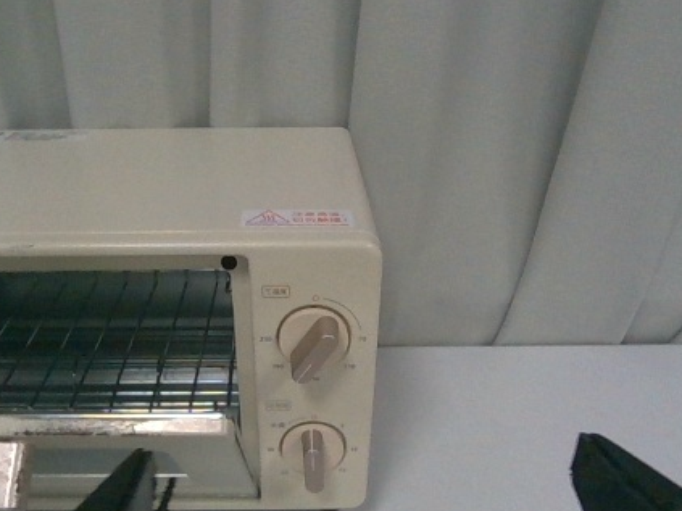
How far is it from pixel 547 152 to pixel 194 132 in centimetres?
26.1

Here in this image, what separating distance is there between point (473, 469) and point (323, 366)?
187 millimetres

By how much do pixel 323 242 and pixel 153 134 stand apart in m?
0.209

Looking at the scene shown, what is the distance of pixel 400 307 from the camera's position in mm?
561

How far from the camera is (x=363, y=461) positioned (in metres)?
0.360

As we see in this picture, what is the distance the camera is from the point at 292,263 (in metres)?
0.299

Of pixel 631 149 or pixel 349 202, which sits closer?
pixel 349 202

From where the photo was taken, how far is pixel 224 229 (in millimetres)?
306

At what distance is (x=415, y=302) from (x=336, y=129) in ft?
0.565

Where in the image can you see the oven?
[94, 199]

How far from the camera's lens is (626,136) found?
1.521 ft

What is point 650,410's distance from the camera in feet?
1.703

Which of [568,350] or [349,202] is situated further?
[568,350]

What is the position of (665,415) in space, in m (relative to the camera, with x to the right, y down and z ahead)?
(0.253, 0.126, 0.514)

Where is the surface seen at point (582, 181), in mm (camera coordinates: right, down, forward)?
(173, -52, 483)

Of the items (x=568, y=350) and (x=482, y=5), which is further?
(x=568, y=350)

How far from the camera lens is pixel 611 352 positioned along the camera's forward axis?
23.19 inches

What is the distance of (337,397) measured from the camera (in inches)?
13.16
